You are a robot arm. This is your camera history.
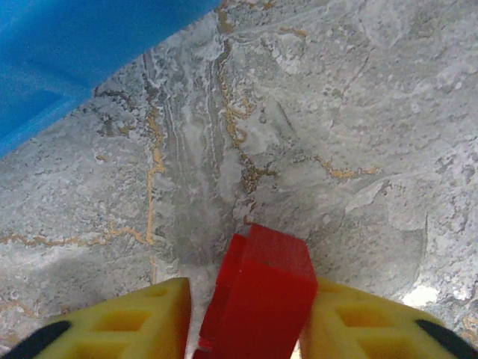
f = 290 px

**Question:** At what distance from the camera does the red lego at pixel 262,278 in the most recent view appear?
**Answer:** About 7.1 centimetres

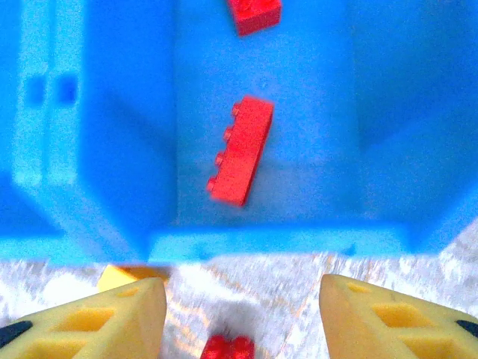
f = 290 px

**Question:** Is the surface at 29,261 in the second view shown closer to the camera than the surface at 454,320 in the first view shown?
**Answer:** No

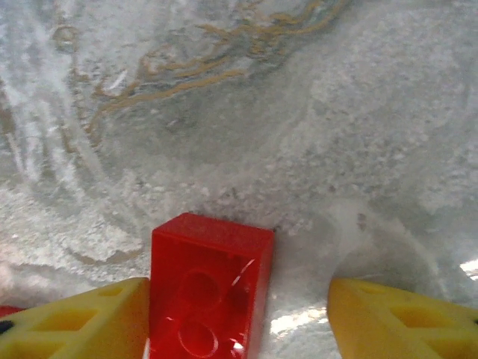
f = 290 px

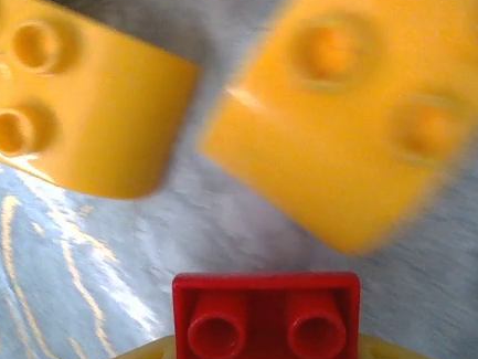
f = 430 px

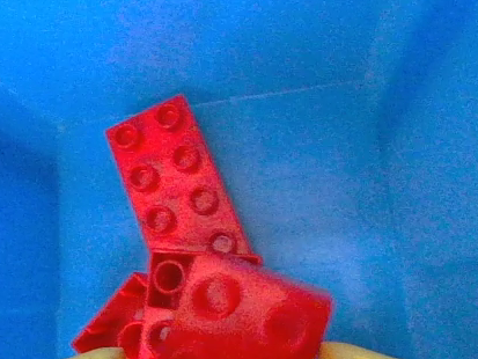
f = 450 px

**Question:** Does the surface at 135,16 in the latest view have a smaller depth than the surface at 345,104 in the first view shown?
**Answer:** No

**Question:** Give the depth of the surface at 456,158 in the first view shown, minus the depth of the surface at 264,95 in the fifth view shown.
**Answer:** -8.4 centimetres

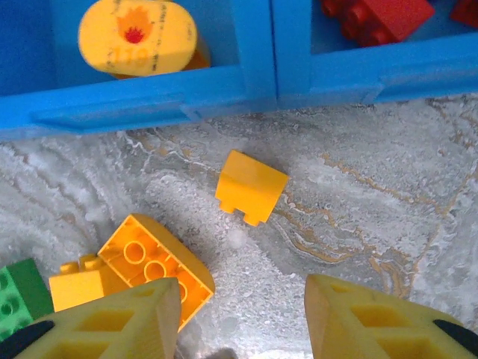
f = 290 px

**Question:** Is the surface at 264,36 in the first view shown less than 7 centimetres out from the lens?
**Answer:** No

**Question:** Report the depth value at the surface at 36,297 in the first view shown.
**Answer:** About 11.4 centimetres

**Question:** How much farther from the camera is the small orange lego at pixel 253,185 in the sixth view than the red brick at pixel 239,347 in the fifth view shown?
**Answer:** 5.9 centimetres

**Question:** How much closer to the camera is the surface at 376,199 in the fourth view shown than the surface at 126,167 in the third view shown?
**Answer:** 5.0 centimetres

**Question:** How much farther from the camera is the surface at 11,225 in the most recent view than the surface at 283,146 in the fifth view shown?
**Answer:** 3.0 centimetres

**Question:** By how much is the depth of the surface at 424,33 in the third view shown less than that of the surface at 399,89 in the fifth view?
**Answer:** 6.0 centimetres

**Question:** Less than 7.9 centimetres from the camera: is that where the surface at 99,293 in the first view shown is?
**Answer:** No

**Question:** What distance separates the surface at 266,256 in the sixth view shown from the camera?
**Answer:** About 17.5 centimetres

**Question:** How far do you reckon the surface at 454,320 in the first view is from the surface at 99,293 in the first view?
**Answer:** About 12.6 centimetres

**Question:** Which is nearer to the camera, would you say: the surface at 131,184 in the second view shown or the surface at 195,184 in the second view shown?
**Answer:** The surface at 131,184 in the second view shown

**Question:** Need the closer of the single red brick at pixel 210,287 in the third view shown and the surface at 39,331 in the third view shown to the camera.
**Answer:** The surface at 39,331 in the third view shown

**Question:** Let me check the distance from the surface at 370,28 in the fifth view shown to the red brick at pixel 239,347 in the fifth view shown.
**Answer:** About 10.3 centimetres

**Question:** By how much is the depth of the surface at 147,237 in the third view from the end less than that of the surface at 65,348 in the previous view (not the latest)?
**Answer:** 5.8 centimetres

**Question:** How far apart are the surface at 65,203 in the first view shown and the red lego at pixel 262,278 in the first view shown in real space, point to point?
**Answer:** About 8.0 centimetres

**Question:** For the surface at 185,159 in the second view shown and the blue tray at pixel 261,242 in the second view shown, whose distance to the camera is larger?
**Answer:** The surface at 185,159 in the second view shown

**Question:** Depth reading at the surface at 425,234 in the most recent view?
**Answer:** About 16.1 centimetres

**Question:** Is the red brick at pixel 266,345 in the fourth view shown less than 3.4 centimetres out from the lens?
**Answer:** No

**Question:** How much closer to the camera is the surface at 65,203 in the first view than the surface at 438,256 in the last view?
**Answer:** 5.4 centimetres

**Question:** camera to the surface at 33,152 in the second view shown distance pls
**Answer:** About 9.3 centimetres

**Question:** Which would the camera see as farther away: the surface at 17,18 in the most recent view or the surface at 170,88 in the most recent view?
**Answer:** The surface at 17,18 in the most recent view

